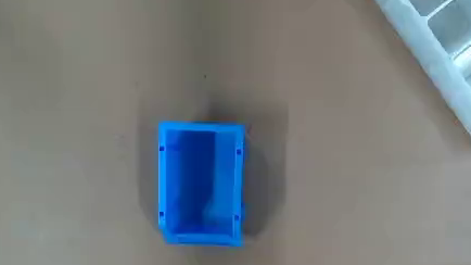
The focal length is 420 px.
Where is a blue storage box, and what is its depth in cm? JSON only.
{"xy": [200, 155], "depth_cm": 63.1}
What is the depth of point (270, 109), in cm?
62.0
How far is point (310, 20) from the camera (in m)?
0.599
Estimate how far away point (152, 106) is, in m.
0.627
